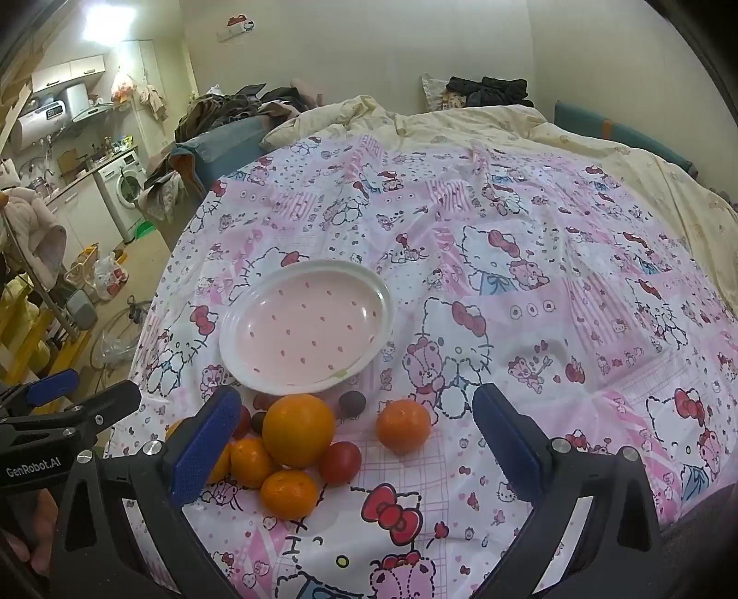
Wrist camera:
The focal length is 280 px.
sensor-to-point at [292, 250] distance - 42.9 centimetres
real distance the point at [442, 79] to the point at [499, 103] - 35.9 centimetres
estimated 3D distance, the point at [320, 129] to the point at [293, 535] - 106.0 centimetres
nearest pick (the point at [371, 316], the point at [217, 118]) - The point at [371, 316]
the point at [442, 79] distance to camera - 117.0 centimetres
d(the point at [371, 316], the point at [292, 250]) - 19.0 centimetres
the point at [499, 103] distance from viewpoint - 106.0 centimetres
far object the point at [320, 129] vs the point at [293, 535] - The point at [320, 129]
